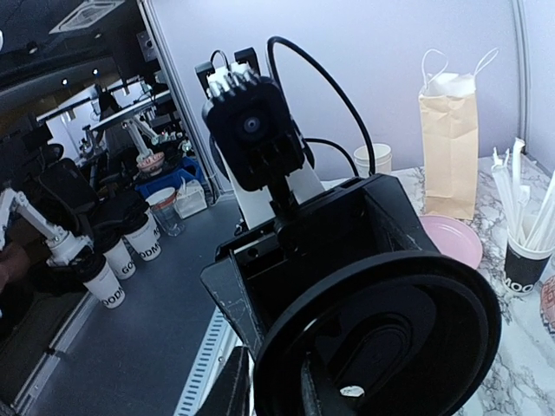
whether pixel (259, 296) is farther from the viewer than pixel (452, 224)

No.

Let me know the depth of pixel (88, 94). Answer in a sentence.

Its depth is about 3502 millimeters.

Which of pixel (288, 406) or pixel (487, 91) is the shorter distance from the camera? Answer in a sentence.

Pixel (288, 406) is nearer the lens.

Depth to pixel (497, 370), please. Answer in a sentence.

Pixel (497, 370) sits about 277 millimeters away.

